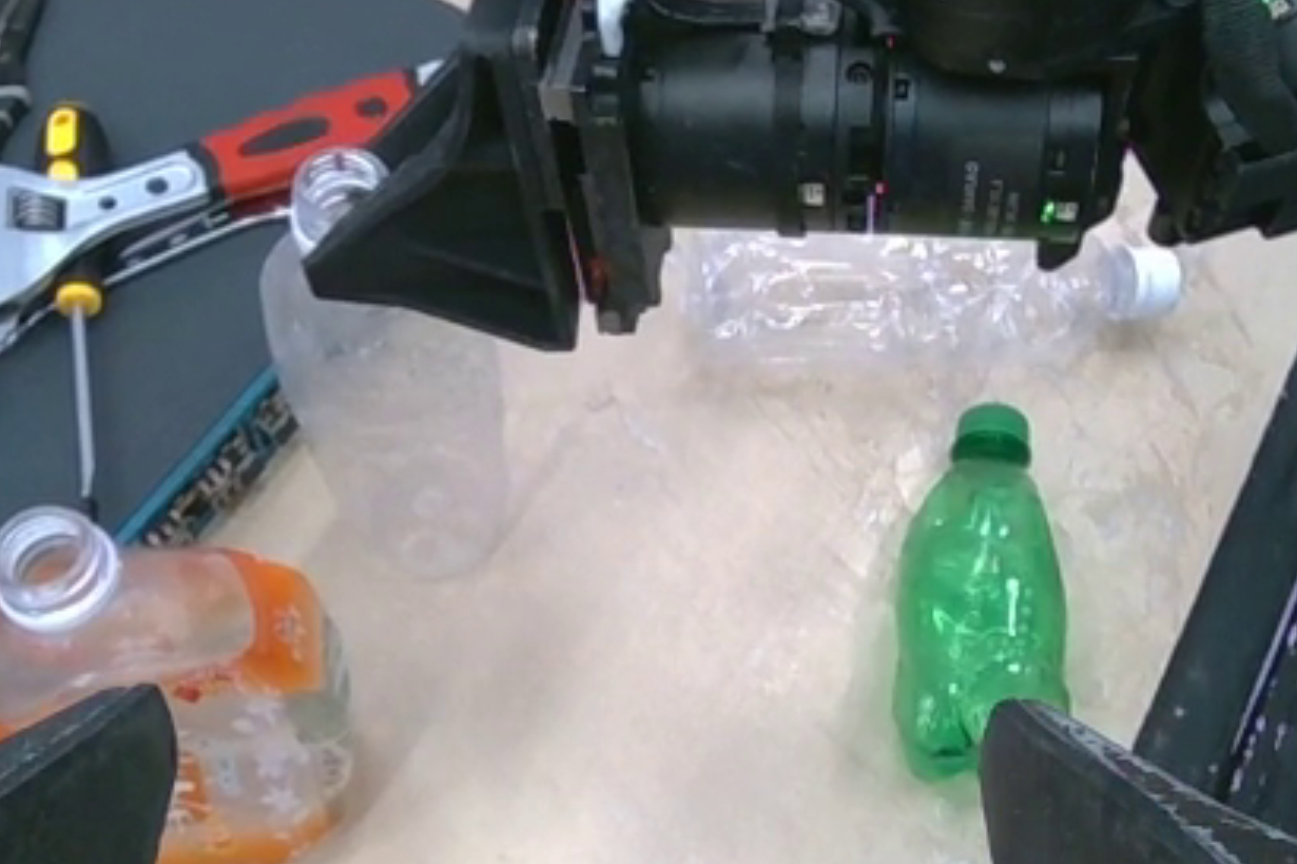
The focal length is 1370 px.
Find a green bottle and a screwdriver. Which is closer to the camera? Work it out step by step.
Green bottle: at (982, 609), depth: about 50.0 cm
Screwdriver: at (68, 150), depth: about 55.8 cm
Comparison: 50.0 < 55.8
Closer: green bottle
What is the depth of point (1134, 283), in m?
0.601
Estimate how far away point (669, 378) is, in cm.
59.9
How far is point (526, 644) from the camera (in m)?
0.537
